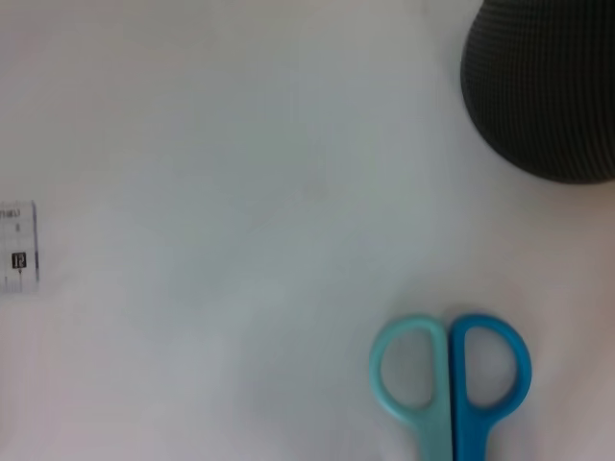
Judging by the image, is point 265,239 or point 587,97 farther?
point 265,239

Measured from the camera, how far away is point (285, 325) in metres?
0.197

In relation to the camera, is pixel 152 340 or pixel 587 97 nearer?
pixel 587 97

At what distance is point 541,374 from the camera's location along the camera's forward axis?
0.635 feet

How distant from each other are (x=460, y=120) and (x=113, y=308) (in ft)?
0.447

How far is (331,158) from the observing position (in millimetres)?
204

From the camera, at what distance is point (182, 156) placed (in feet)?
0.674

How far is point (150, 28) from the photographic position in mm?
211

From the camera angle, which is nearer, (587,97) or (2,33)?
(587,97)

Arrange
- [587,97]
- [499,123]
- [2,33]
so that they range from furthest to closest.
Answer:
[2,33], [499,123], [587,97]

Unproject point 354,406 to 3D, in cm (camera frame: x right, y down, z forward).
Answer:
(1.3, 5.8, 19.4)

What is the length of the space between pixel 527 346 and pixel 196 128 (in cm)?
13.5

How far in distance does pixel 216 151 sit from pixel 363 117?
5.3cm

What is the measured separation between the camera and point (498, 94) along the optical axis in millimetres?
177

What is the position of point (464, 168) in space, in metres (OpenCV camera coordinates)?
(0.052, -0.022, 0.202)

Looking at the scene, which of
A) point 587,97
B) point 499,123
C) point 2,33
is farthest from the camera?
point 2,33

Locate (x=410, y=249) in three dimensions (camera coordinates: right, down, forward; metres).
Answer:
(0.033, 0.006, 0.199)

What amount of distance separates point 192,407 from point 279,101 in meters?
0.109

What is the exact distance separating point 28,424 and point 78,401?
0.060 feet

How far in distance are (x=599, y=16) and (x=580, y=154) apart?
0.059m

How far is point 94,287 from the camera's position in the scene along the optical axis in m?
0.201

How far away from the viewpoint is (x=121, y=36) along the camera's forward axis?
0.211 m

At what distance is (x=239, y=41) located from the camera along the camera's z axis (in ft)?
0.688
